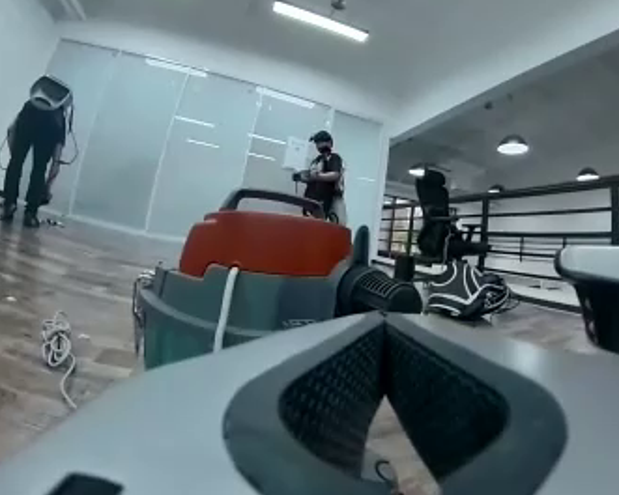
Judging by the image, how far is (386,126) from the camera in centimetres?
456.6

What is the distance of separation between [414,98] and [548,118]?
3474 millimetres

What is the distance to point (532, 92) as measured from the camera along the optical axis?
150.02 inches

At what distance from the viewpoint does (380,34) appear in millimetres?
3754

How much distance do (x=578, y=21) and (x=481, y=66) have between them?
4.343 ft

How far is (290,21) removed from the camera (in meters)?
3.838

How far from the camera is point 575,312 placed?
154.2cm

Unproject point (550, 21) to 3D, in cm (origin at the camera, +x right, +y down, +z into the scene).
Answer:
(227.6, -212.0, 148.4)

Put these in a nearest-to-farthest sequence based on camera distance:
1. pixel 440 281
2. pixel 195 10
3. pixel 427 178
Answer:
1. pixel 440 281
2. pixel 427 178
3. pixel 195 10

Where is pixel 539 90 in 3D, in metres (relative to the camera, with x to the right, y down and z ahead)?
(4.392, -2.887, 3.679)

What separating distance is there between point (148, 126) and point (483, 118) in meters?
6.597

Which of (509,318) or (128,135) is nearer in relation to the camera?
(509,318)

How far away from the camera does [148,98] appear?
370.7 centimetres

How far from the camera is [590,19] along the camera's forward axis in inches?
43.77

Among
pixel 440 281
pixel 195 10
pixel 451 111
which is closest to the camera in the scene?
pixel 440 281

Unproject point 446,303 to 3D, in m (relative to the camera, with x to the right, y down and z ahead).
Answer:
(0.848, 0.394, 1.706)

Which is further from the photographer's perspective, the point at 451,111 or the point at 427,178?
the point at 451,111

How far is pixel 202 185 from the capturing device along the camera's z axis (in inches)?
159.11

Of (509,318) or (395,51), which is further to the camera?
(395,51)

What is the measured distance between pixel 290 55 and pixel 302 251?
4.897m

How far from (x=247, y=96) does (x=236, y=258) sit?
4.455 meters

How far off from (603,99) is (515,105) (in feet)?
6.181

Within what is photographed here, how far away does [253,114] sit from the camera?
4.069 metres
